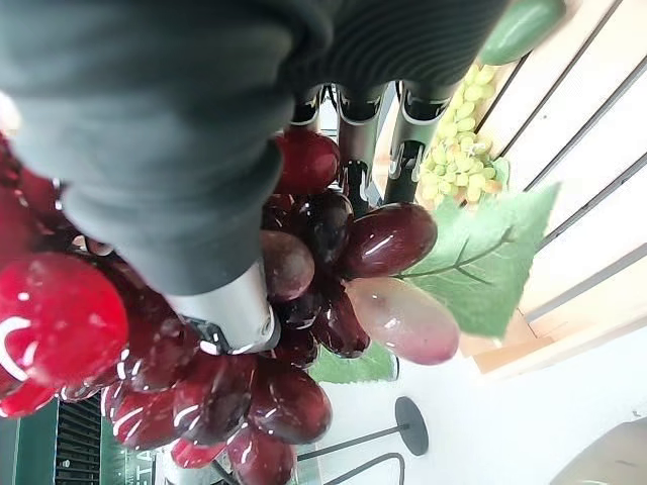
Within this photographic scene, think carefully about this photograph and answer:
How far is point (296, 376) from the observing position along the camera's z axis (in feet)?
0.36

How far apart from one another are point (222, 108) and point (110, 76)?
14mm

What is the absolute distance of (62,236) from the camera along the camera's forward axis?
0.283 ft

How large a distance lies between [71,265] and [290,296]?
5.9 centimetres

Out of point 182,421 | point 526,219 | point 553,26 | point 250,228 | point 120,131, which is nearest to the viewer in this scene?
point 120,131

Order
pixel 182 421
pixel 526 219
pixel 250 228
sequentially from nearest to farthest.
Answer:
pixel 250 228, pixel 182 421, pixel 526 219

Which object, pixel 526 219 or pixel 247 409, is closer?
pixel 247 409

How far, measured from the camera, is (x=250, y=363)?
98 millimetres

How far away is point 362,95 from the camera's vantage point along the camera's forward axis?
10.3 cm

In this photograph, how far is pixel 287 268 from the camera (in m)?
0.09

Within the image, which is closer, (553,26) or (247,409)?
(247,409)

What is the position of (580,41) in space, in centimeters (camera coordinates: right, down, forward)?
(27.4, -21.8, 31.4)

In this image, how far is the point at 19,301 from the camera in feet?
0.25

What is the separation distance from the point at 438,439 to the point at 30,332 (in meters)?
1.08

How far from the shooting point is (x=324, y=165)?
0.383ft

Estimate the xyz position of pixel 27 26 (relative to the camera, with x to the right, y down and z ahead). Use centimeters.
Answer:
(-3.5, -2.9, 3.9)

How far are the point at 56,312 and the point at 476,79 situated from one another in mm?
515

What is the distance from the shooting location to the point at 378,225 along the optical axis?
4.40 inches

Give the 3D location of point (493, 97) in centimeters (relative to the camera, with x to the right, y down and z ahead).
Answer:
(24.2, -21.1, 41.6)

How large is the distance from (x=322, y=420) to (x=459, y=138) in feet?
1.54

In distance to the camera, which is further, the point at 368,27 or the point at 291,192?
the point at 291,192

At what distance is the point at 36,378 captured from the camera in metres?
0.08

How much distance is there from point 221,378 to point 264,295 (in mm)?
27
